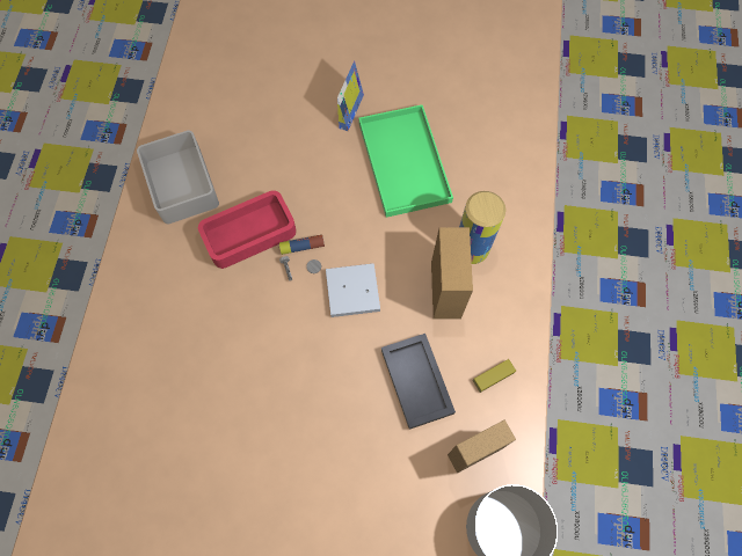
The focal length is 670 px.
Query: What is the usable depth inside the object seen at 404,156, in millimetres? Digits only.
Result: 14
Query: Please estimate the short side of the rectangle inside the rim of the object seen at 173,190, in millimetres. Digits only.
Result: 82
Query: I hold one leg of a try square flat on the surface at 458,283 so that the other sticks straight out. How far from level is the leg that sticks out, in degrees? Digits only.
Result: 90
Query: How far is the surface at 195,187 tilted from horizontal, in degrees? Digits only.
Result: 0
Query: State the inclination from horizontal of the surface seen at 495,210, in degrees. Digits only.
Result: 1
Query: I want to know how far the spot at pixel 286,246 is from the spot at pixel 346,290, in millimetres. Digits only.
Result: 110
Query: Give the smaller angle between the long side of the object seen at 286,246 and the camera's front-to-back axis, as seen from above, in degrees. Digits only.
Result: 77
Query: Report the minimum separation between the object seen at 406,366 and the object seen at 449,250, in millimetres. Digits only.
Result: 29
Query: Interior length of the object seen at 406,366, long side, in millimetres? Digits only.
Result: 98
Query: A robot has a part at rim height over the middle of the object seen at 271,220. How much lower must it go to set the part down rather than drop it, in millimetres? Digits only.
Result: 25
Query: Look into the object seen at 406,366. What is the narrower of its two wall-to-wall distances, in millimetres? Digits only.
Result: 47
